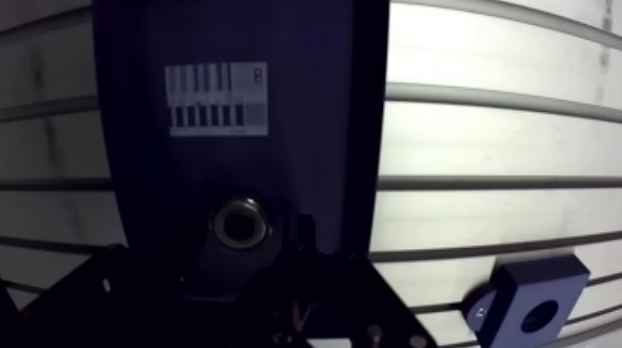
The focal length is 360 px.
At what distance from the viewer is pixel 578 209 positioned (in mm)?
200

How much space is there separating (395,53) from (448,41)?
1.13 inches

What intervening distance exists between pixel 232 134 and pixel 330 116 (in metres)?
0.048

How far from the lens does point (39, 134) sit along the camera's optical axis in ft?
0.565

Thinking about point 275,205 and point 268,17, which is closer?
point 268,17

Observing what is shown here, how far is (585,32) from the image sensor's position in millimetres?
153

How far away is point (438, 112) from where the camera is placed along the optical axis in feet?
0.564

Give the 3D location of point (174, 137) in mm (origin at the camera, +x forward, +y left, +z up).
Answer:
(170, 67, 23)

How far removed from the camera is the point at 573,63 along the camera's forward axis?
157mm

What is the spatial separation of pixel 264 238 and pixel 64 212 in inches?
5.52

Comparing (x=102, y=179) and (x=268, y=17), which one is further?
(x=102, y=179)

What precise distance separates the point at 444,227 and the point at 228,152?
0.132 meters

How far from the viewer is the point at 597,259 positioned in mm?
222

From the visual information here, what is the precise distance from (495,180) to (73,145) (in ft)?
0.834

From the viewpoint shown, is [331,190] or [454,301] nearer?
[331,190]

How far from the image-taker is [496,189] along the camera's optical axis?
0.193 meters

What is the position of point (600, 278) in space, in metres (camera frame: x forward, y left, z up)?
(0.238, -0.272, -0.088)

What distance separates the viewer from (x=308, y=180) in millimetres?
180

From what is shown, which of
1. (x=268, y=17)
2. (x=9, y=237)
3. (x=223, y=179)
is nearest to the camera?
(x=268, y=17)

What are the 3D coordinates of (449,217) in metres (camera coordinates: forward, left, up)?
(0.199, -0.085, -0.021)

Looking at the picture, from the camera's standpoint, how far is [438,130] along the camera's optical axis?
17.6 cm

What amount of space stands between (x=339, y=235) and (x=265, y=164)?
0.057 meters

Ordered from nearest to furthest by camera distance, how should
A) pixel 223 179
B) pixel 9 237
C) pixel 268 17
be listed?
pixel 268 17, pixel 223 179, pixel 9 237
